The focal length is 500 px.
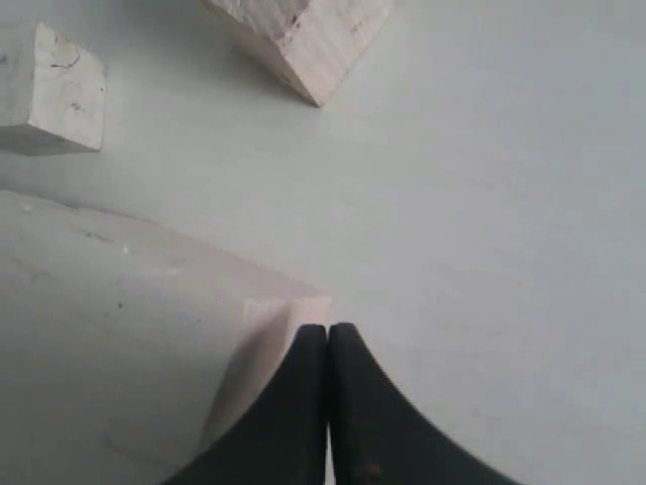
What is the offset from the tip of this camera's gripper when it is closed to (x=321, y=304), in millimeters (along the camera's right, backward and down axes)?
(-2, -59, -5)

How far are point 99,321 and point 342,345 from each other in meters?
0.06

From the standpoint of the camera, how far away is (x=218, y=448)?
6.9 cm

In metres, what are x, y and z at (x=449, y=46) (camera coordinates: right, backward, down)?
(0.048, -0.186, -0.066)

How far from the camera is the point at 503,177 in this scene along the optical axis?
0.17 metres

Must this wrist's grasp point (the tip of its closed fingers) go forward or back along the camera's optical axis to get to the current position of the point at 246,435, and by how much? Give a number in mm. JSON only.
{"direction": "back", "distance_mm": 48}

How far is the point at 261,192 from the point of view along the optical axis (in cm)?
19.7

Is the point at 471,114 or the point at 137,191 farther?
the point at 137,191

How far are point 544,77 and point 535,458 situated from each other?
0.13 meters

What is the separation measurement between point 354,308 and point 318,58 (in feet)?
0.29

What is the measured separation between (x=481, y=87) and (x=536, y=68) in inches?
0.75

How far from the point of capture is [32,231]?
0.431ft

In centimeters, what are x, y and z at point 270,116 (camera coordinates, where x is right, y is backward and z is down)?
(-2.1, -20.0, -4.3)

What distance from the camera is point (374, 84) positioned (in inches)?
7.53

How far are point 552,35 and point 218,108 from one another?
12.9 centimetres

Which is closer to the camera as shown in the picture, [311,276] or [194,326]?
[194,326]

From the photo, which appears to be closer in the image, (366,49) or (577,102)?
(577,102)

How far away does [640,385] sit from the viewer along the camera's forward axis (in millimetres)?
156

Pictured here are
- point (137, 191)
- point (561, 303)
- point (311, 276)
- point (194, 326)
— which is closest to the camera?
point (194, 326)

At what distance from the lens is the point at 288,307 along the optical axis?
14.2 cm

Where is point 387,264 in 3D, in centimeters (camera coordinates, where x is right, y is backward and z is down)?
(2.4, -18.1, 1.5)

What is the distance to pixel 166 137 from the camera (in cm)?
21.1

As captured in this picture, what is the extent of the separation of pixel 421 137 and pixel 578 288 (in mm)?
74

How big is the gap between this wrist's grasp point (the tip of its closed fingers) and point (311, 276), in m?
0.07

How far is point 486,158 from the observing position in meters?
0.18

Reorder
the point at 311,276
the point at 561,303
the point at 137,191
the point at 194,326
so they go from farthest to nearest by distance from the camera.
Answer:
1. the point at 137,191
2. the point at 311,276
3. the point at 561,303
4. the point at 194,326

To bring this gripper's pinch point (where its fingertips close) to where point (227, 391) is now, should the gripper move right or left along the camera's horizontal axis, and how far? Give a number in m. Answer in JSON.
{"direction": "left", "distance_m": 0.023}
